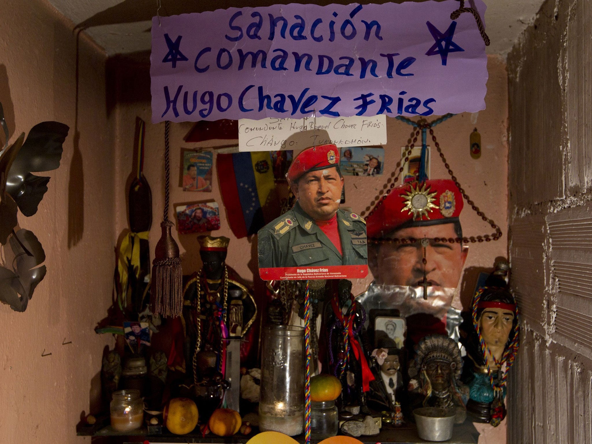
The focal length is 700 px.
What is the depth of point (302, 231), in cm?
129.1
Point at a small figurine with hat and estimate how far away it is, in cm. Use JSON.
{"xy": [215, 303], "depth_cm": 152.1}
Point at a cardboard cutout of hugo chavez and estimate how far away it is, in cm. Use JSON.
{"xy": [419, 257], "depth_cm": 159.8}
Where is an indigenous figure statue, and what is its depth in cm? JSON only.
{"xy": [490, 351], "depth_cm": 148.7}
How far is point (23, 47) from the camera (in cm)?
128.9
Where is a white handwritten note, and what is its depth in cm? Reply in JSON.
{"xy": [311, 132], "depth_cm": 129.6}
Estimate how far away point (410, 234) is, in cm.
160.3
